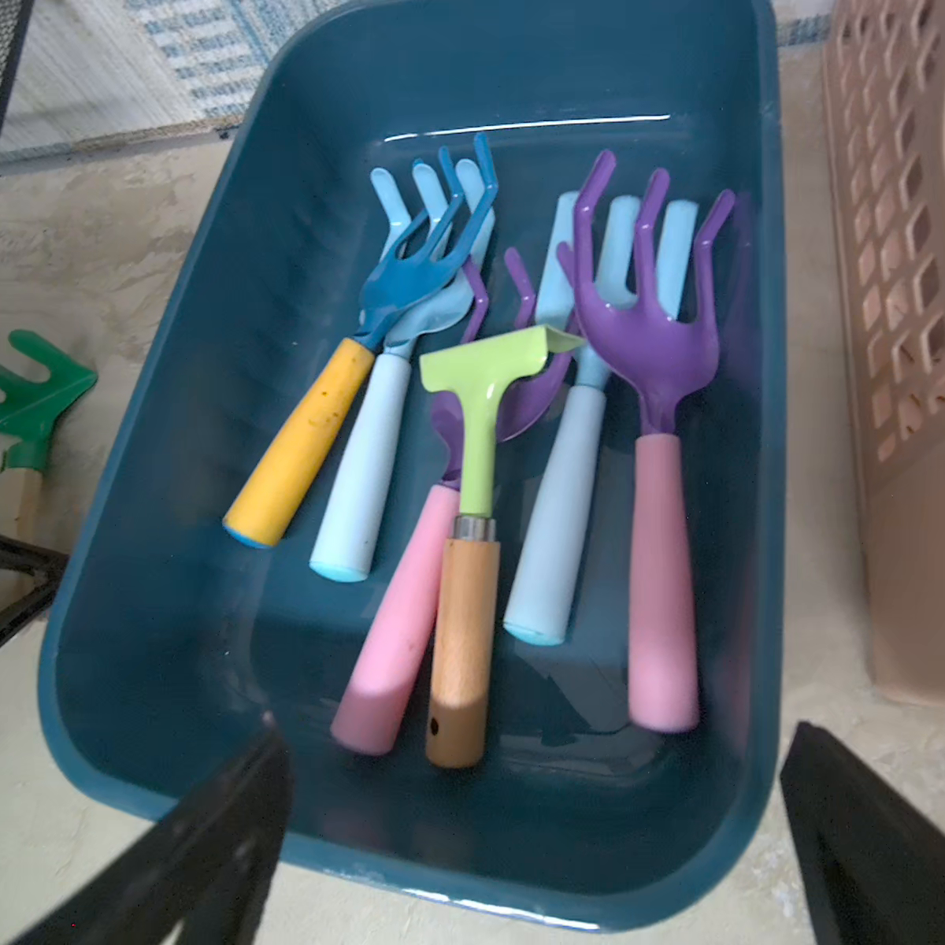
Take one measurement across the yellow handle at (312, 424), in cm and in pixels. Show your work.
Actual size ≈ 10.3 cm
Edges: (245, 540), (359, 344)
Apparent size = sqrt((359 - 245)^2 + (540 - 344)^2) = 227 px
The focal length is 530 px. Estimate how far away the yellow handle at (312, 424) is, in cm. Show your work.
Distance from the camera = focal length * actual size / apparent size = 530 * 10.3 / 227 = 24.0 cm
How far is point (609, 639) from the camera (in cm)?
22.3
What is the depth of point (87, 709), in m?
0.19
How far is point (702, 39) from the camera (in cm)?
25.9
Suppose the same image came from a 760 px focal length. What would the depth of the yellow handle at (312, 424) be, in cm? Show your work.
Distance from the camera = focal length * actual size / apparent size = 760 * 10.3 / 227 = 34.5 cm
